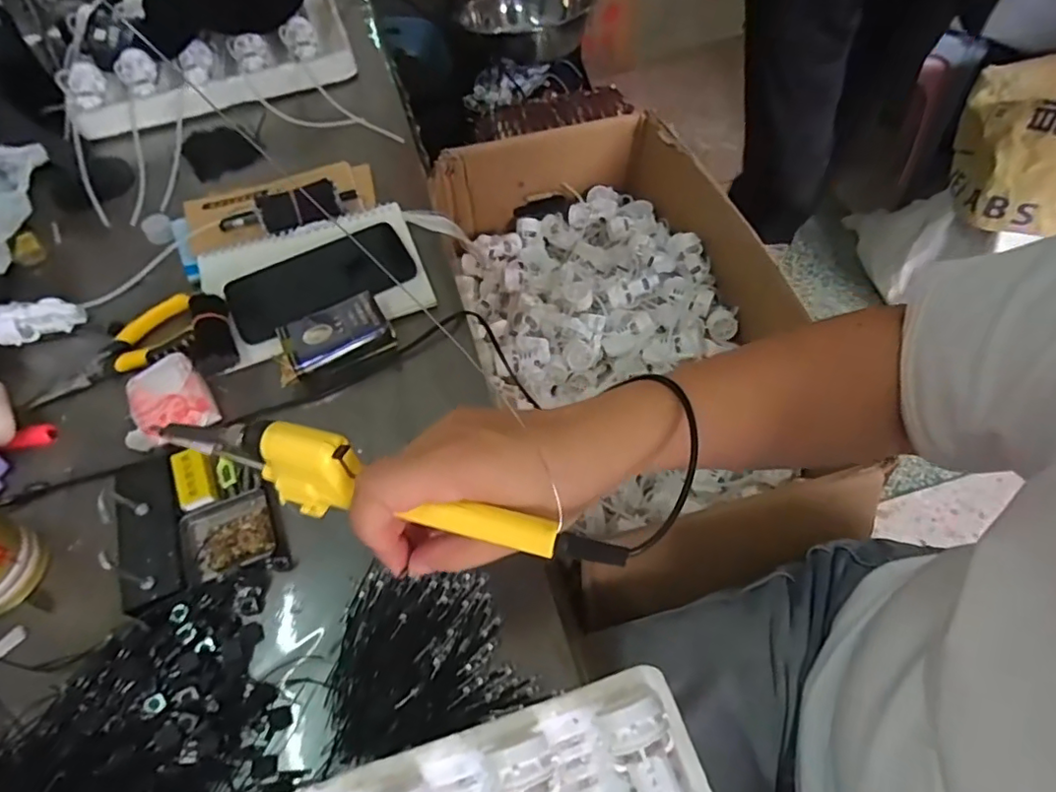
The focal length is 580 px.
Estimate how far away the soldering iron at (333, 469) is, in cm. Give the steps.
Opposite edges: (159, 433), (557, 533)
True size across the view ≈ 19.3 cm
Size in pixels = √((557 − 159)² + (533 − 433)²) = 410 px
Distance from the camera = focal length × true size ÷ size in pixels = 580 × 19.3 ÷ 410 = 27.3 cm
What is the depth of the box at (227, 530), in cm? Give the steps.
Opposite edges: (181, 551), (271, 522)
True size across the view ≈ 6.9 cm
Size in pixels = √((271 − 181)² + (551 − 522)²) = 95 px
Distance from the camera = focal length × true size ÷ size in pixels = 580 × 6.9 ÷ 95 = 42.1 cm
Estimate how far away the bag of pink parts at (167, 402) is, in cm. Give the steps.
Opposite edges: (125, 442), (217, 404)
True size across the view ≈ 8.3 cm
Size in pixels = √((217 − 125)² + (442 − 404)²) = 100 px
Distance from the camera = focal length × true size ÷ size in pixels = 580 × 8.3 ÷ 100 = 48.1 cm
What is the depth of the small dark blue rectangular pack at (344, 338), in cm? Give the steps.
Opposite edges: (281, 377), (394, 330)
True size across the view ≈ 10.5 cm
Size in pixels = √((394 − 281)² + (377 − 330)²) = 122 px
Distance from the camera = focal length × true size ÷ size in pixels = 580 × 10.5 ÷ 122 = 49.9 cm
